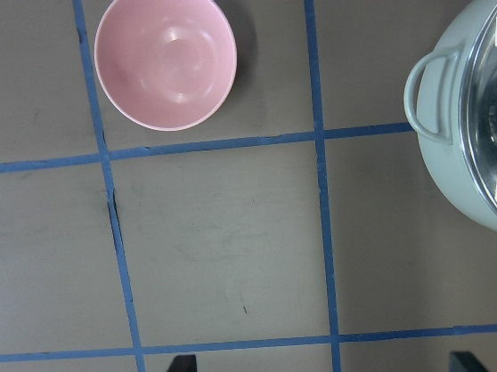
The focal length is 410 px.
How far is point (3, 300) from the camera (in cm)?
49.8
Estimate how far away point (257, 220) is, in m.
0.461
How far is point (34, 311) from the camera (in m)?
0.499
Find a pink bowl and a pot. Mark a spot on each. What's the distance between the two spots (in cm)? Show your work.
Pink bowl: pixel (167, 55), depth ≈ 42.1 cm
Pot: pixel (490, 120), depth ≈ 39.3 cm
Gap in the image plane ≈ 32.5 cm
Depth gap = 42.1 - 39.3 = 2.8 cm
Straight-line distance = √(gap in the image plane² + depth gap²) = √(32.5² + 2.8²) = 32.6 cm
